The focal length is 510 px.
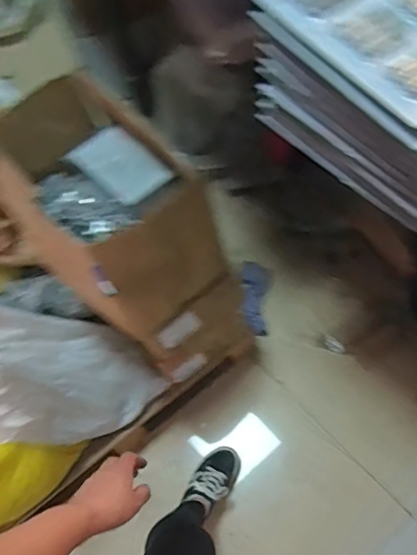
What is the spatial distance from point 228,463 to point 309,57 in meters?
0.999

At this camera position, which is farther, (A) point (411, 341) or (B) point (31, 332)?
(A) point (411, 341)

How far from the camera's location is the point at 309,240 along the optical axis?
1780 mm

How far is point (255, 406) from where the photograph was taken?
58.50 inches

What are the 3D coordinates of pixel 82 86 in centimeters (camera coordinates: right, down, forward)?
(-25.0, -38.1, 120.5)

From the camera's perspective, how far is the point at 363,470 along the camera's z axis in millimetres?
1355

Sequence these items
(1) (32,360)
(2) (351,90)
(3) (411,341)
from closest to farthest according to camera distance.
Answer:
(2) (351,90) < (1) (32,360) < (3) (411,341)

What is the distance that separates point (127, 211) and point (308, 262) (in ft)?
2.837

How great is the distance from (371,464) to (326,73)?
1053mm

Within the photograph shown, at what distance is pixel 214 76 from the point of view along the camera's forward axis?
1825 mm

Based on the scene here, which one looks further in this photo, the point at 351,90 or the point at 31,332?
the point at 31,332

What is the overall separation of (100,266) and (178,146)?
1.195 meters

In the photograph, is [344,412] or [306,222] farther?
[306,222]

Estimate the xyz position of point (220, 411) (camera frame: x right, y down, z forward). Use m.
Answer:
(0.039, 0.411, 1.499)

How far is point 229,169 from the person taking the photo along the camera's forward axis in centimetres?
186.9

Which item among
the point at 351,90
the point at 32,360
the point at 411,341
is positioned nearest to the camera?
the point at 351,90

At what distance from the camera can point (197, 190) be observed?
95.7 centimetres

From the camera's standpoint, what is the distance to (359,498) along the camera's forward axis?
4.330 feet

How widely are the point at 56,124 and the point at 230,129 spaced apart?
846 mm

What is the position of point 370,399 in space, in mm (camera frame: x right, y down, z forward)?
(489, 369, 1434)

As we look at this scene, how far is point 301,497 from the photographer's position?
136.8 cm

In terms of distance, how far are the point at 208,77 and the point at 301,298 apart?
78.7cm

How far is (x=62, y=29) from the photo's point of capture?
2.459m
